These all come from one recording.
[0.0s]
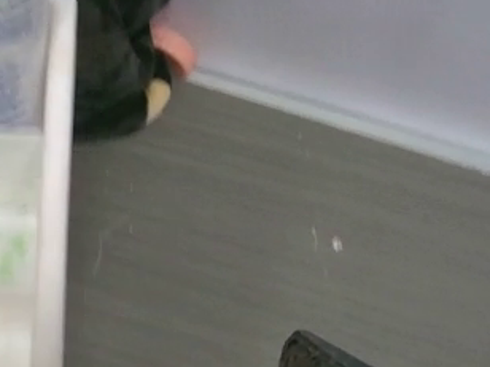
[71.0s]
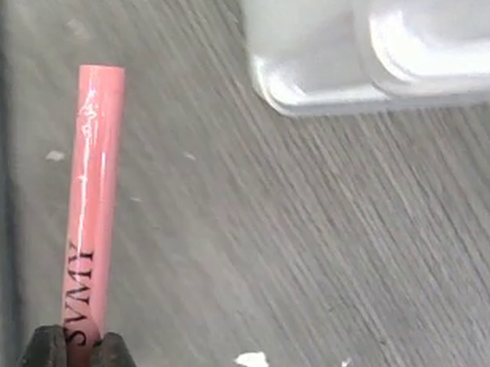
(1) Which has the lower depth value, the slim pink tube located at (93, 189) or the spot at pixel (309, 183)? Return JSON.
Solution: {"estimate": "slim pink tube located at (93, 189)"}
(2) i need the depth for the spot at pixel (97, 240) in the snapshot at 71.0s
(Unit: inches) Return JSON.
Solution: {"estimate_in": 5.0}
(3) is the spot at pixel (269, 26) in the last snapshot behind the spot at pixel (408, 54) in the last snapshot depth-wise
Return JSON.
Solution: {"estimate": true}
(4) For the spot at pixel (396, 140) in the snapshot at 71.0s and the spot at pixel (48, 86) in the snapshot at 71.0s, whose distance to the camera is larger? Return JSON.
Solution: {"estimate": "spot at pixel (396, 140) in the snapshot at 71.0s"}
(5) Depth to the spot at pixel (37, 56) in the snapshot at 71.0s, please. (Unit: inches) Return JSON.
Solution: {"estimate_in": 7.1}
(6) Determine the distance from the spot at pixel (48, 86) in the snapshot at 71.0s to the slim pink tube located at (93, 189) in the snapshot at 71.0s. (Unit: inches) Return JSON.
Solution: {"estimate_in": 2.6}
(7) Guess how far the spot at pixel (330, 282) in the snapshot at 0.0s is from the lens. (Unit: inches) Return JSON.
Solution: {"estimate_in": 20.4}
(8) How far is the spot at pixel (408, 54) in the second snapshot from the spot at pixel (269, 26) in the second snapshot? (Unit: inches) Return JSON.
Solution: {"estimate_in": 2.6}
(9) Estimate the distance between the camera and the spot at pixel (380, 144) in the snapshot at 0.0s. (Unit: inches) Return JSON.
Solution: {"estimate_in": 23.3}
